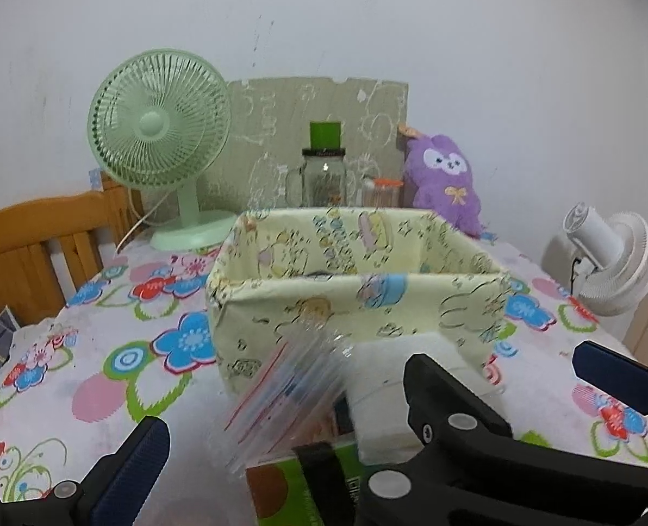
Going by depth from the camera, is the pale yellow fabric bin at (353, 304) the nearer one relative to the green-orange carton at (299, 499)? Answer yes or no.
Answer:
no
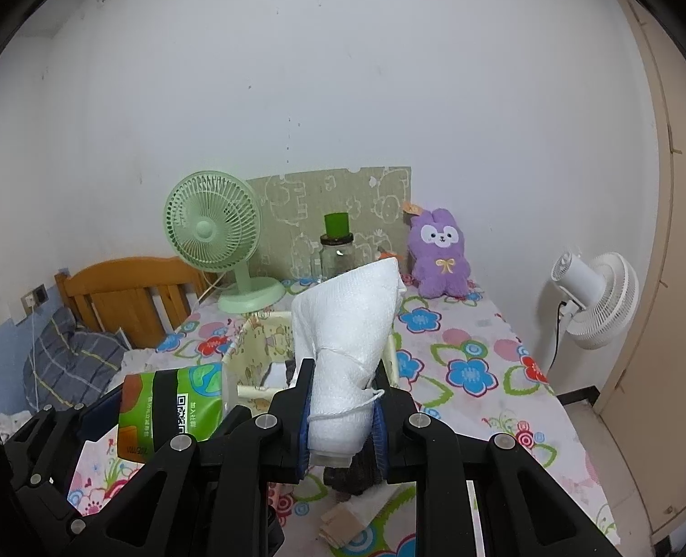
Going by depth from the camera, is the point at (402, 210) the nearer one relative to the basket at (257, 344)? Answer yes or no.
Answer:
no
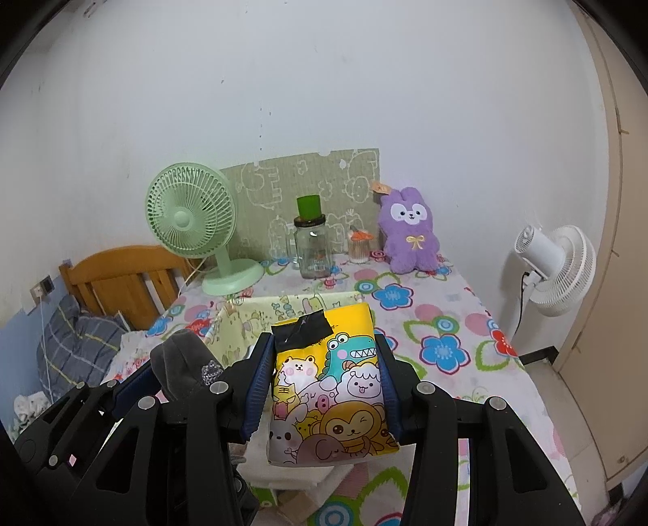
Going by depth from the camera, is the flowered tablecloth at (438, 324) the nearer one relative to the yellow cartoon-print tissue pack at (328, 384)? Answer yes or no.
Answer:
no
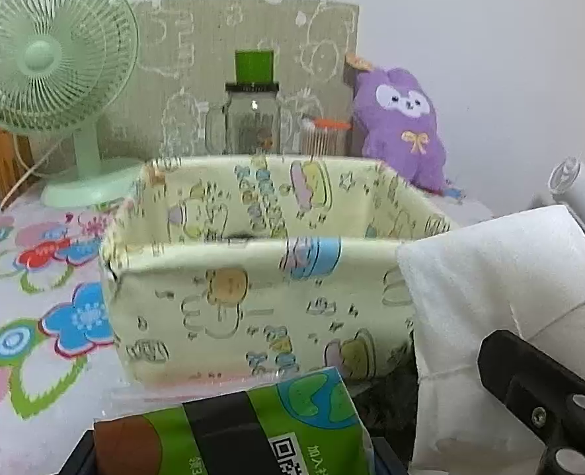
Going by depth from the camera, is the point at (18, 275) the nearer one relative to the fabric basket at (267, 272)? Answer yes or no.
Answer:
no
